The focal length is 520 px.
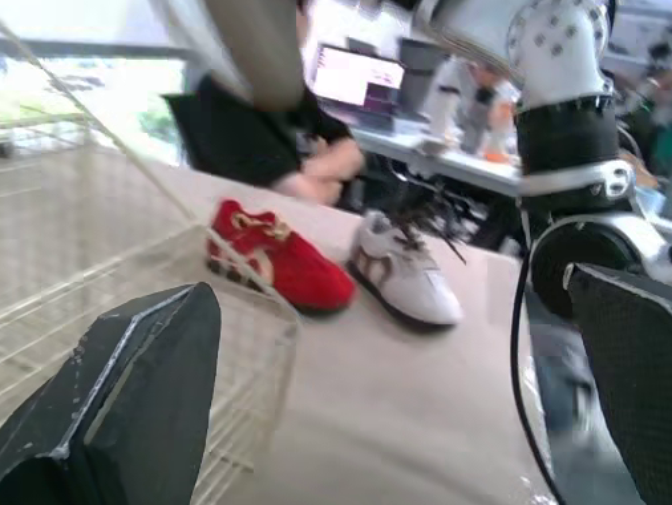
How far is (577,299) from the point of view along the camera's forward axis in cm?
10.2

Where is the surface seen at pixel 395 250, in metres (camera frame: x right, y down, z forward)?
(0.059, -0.002, 0.512)

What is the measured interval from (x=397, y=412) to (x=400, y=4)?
0.889ft

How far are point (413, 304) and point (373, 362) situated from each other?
78 millimetres

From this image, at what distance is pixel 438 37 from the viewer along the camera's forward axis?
0.330 m

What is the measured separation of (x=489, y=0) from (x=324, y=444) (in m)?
0.288

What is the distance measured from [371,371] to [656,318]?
34.6cm

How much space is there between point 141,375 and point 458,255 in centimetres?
59.0

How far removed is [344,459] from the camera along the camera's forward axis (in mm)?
317

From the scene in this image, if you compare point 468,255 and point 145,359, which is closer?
point 145,359

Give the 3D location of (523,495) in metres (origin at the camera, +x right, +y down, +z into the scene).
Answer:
(0.117, 0.151, 0.319)

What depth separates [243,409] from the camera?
1.004 feet

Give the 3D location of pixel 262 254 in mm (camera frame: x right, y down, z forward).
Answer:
(-67, 1, 479)

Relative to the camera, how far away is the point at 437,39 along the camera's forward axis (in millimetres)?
333

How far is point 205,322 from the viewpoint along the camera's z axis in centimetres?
9.3

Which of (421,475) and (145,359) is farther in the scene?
(421,475)

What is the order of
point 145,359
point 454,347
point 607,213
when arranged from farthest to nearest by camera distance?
1. point 454,347
2. point 607,213
3. point 145,359

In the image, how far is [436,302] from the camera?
47.1 centimetres

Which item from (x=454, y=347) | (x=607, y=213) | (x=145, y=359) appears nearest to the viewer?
(x=145, y=359)

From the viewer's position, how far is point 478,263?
619mm

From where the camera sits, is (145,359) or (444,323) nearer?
(145,359)

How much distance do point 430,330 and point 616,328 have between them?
40.5cm

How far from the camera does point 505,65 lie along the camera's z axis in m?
0.315
